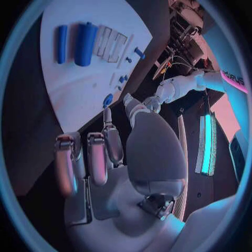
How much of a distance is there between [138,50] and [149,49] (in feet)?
0.542

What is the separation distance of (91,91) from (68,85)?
3.58 inches

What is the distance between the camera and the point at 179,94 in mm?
323

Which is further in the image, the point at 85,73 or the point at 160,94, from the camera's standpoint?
the point at 160,94

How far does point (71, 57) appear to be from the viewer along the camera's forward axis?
0.284 feet

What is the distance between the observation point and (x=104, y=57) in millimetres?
141

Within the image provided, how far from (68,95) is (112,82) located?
0.187m

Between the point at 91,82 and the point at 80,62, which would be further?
the point at 91,82

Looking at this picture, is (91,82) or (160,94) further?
(160,94)

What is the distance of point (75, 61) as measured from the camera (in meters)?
0.090

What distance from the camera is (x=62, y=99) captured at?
128mm

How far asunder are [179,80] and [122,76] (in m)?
0.335

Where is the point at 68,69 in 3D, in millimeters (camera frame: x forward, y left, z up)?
(99, 112, 91)

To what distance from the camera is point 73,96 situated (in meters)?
0.157

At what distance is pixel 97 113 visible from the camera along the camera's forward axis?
0.382 meters

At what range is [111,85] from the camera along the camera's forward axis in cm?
28.8

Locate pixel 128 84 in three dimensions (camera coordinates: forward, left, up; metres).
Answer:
(0.474, -0.031, 0.237)
